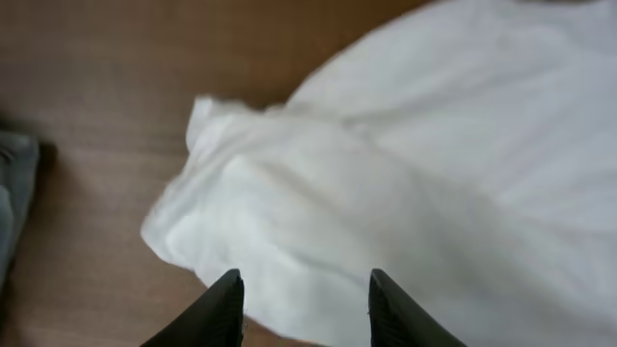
left or right the white cloth at (386, 173)	right
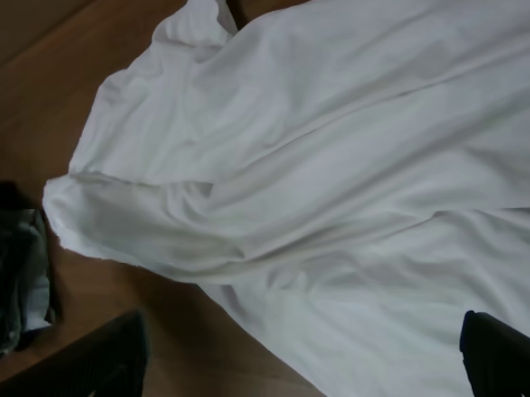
left or right the white fabric at (384, 161)	right
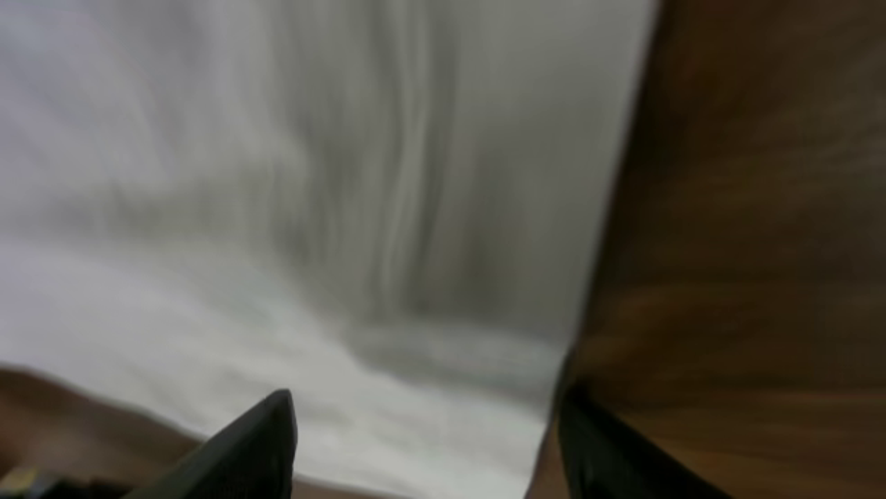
left or right the pale cloth at (346, 179)	left
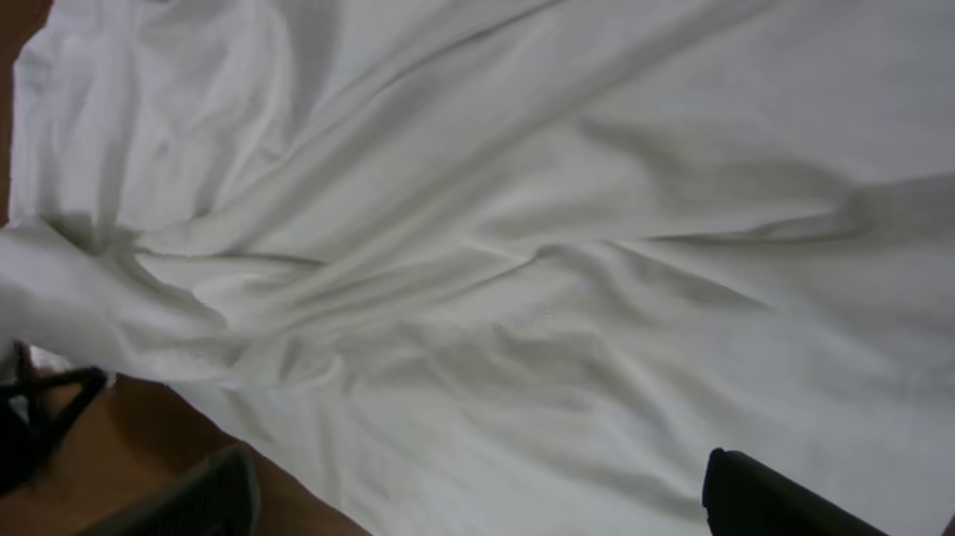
left or right the shirt at (544, 237)	right
